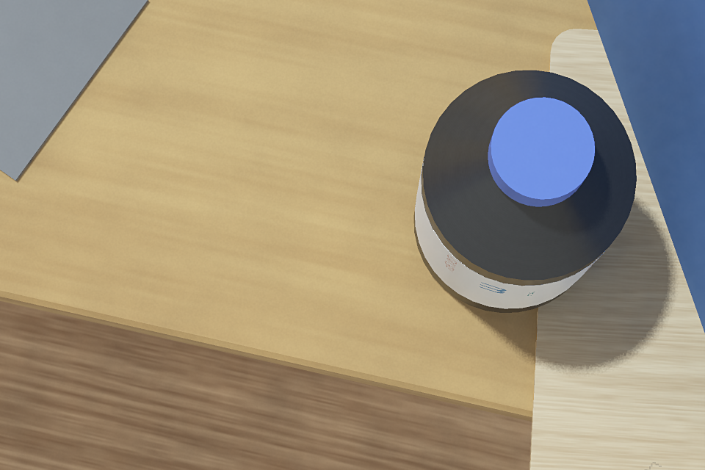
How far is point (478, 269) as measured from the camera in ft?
1.889

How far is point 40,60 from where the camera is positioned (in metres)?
0.677

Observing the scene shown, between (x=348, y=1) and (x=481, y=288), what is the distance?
13.4 centimetres

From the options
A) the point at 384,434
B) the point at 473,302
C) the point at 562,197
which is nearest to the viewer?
the point at 562,197

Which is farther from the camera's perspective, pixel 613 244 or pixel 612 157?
pixel 613 244

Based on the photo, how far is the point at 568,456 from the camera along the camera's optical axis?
65.5 cm

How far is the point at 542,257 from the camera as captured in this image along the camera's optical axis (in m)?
0.562

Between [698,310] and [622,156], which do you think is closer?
[622,156]

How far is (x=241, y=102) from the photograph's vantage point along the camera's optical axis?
677 mm

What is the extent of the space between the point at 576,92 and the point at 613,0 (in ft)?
0.258

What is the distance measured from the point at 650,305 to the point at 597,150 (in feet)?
0.404

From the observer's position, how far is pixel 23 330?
155.6 centimetres

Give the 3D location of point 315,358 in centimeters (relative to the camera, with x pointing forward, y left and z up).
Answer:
(66.3, 1.3, -4.4)

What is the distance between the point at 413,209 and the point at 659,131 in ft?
0.313

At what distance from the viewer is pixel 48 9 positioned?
2.229 ft

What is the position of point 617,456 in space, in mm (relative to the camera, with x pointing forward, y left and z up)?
(655, -94, -79)

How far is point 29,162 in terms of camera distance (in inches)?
26.44

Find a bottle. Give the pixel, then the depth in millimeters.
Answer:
[522,189], 531 millimeters
